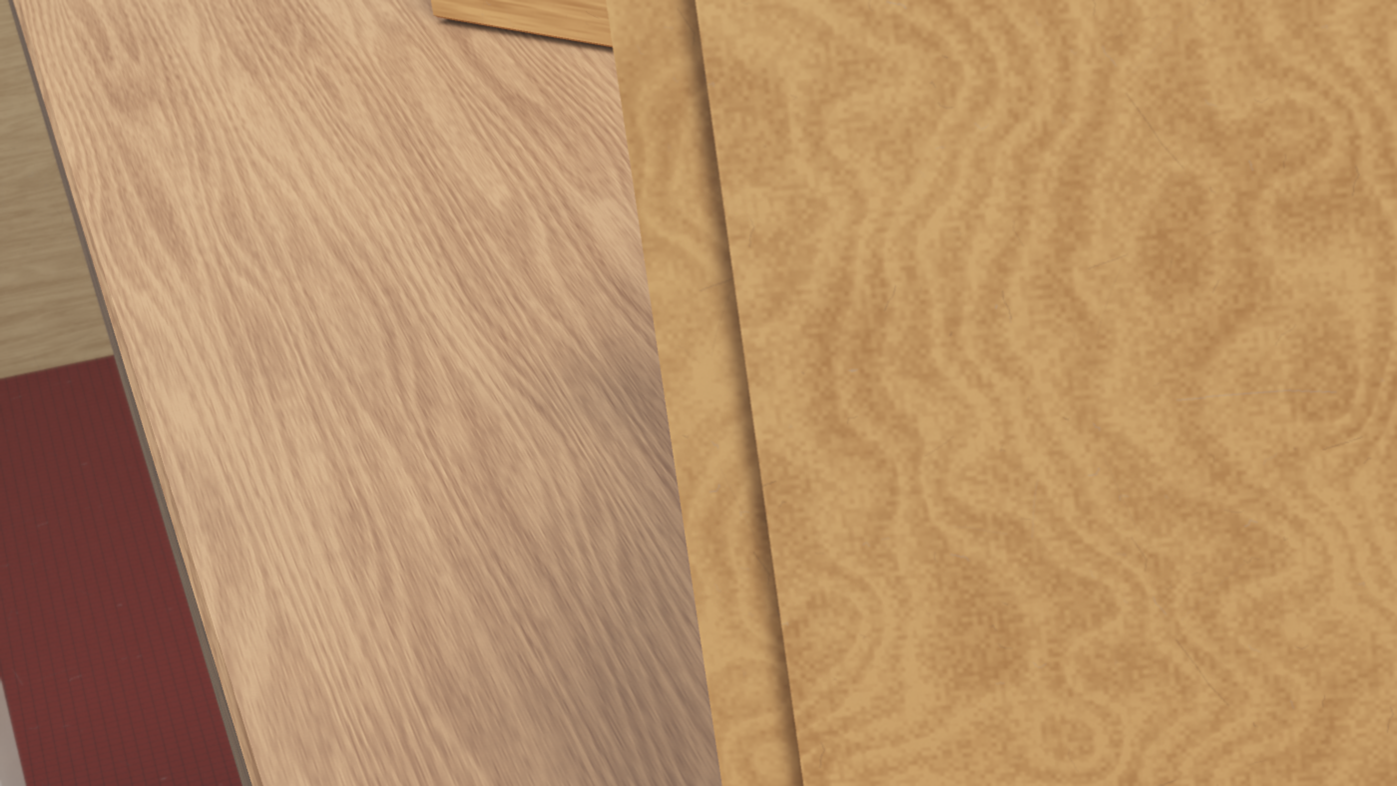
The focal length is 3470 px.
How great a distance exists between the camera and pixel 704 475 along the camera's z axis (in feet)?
1.846

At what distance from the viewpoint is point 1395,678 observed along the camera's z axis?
55.8cm

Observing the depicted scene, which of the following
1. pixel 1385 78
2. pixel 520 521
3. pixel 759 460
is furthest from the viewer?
pixel 520 521

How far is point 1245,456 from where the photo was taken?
1.790 feet

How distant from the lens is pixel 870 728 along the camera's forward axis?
572mm

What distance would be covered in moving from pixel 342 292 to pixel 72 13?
0.369 meters

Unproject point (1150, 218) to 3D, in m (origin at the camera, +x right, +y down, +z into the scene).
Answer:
(0.069, -0.027, 0.532)

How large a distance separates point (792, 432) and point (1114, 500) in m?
0.052

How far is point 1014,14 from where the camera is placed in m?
0.521

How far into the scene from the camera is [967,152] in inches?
20.90

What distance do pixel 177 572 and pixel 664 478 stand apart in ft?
7.788

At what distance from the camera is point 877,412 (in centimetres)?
55.0

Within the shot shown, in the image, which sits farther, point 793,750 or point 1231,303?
point 793,750

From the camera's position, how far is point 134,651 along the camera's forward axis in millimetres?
3008

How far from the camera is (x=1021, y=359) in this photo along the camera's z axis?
21.39 inches

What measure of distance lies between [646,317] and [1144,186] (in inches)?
16.07

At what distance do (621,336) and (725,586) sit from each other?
35.3 centimetres

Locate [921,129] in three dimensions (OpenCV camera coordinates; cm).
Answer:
(3.4, -4.0, 53.0)

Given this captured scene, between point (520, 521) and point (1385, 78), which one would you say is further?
point (520, 521)

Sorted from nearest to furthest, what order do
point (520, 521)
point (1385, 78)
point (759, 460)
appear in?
point (1385, 78), point (759, 460), point (520, 521)

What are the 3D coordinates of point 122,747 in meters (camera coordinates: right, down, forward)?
(-0.472, 0.291, 2.842)

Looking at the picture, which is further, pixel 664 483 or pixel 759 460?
pixel 664 483

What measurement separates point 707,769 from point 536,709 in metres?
0.050
